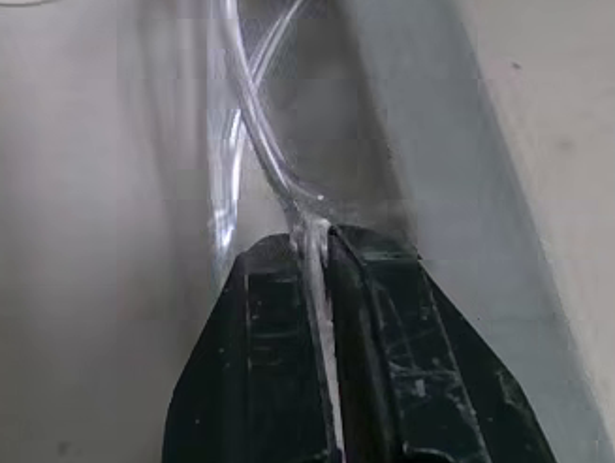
How far into the scene is the point at (215, 104), counting from the camera?
128 millimeters
Is it the case that the point at (141, 70) is closer to the camera than the point at (504, 392)?
no
90 millimeters: is the point at (115, 232) farther than that from the camera?
yes
Using depth, how far is the point at (94, 111) from the point at (215, 104)?
26 millimeters
